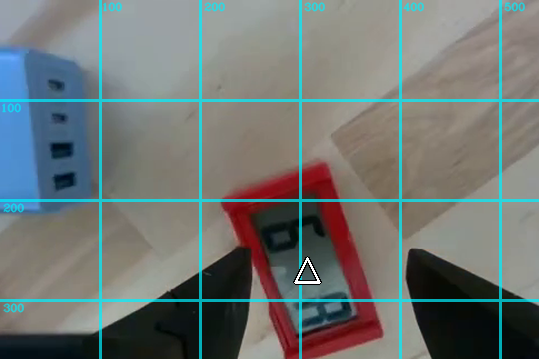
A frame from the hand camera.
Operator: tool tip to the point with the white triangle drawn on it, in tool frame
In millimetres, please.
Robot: 7 mm left; 6 mm down; 7 mm forward
